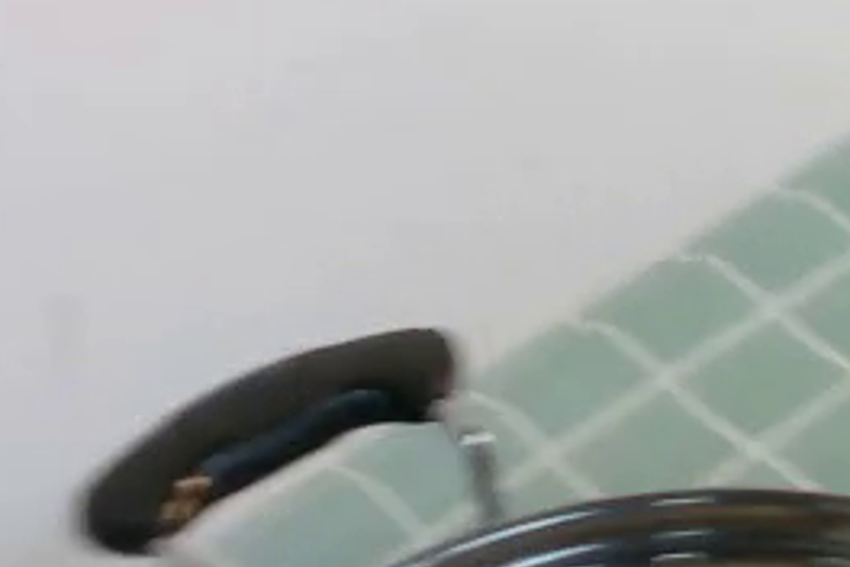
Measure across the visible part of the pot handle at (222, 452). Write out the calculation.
Real span ~ 7.9 cm
Opposite edges: (82, 514), (453, 351)
Apparent span = sqrt((453 - 82)**2 + (514 - 351)**2) = 405 px
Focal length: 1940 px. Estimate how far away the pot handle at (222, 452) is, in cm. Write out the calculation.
Depth = focal length * real span / apparent span = 1940 * 7.9 / 405 = 37.8 cm
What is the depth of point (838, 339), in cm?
58.0
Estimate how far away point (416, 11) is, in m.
0.496
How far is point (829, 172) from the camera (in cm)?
63.8
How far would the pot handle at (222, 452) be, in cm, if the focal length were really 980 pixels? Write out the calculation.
Depth = focal length * real span / apparent span = 980 * 7.9 / 405 = 19.1 cm
